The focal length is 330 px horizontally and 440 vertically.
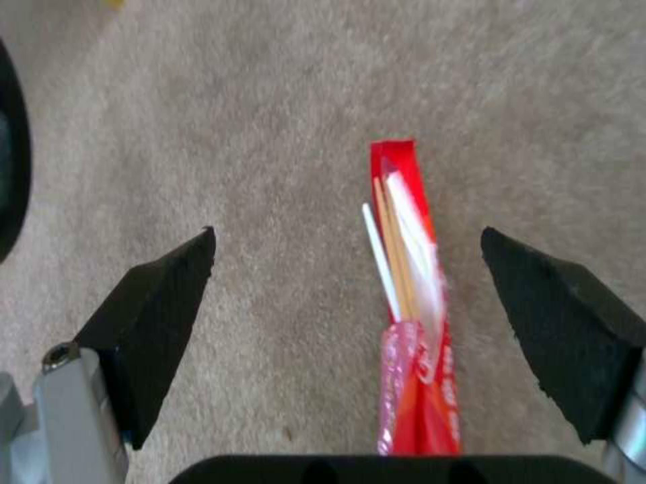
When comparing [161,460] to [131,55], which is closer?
[161,460]

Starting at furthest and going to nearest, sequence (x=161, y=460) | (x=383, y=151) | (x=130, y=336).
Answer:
1. (x=161, y=460)
2. (x=383, y=151)
3. (x=130, y=336)

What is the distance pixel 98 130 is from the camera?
443mm

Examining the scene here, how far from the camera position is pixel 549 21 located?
0.25m

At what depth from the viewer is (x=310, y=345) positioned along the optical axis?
0.937ft

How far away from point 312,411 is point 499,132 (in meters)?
0.23

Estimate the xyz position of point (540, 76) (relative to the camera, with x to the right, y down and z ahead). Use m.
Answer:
(0.165, -0.096, 0.249)

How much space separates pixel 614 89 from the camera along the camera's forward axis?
0.23 metres

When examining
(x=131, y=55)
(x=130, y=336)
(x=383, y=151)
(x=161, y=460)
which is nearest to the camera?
(x=130, y=336)

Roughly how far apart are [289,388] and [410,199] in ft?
0.55

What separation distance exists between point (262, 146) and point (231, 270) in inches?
3.93

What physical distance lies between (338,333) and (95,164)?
38.5 cm

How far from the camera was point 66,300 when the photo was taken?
1.392 feet

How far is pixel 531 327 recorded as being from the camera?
9.9 cm

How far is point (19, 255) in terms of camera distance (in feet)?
1.60

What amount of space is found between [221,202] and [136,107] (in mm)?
182

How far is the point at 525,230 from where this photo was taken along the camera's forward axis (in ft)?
0.79

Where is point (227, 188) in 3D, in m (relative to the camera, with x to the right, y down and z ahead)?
(-0.103, -0.042, 0.344)

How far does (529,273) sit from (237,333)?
270mm

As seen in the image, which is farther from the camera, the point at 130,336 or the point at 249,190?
the point at 249,190

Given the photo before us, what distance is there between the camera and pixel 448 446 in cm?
16.8

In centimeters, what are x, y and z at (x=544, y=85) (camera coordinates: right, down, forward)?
(16.7, -8.9, 24.7)

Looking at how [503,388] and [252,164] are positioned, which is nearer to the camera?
[503,388]
